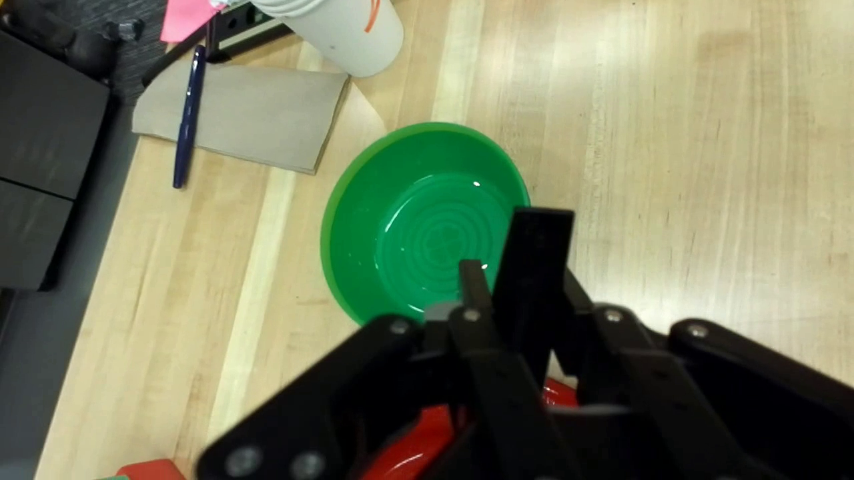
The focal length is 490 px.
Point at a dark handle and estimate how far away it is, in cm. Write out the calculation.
Pixel: (186, 120)
Endpoints: (179, 187), (199, 44)
Apparent size = √((199 - 179)² + (187 - 44)²) = 144 px
Real size ≈ 13.6 cm
Distance = focal length · real size / apparent size = 490 · 13.6 / 144 = 46.3 cm
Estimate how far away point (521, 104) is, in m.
0.319
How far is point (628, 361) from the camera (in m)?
0.101
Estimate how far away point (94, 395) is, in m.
0.423
